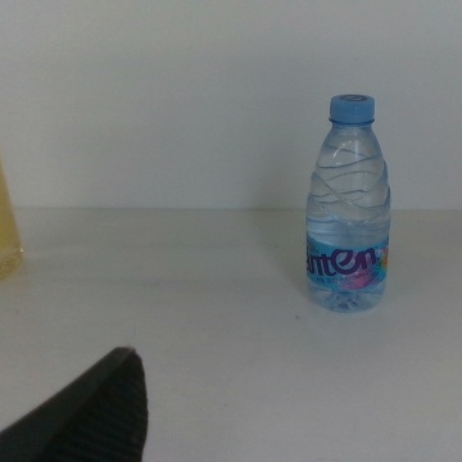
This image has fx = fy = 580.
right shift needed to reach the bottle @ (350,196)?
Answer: yes
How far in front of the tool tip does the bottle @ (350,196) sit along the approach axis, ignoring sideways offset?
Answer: 0.305 metres
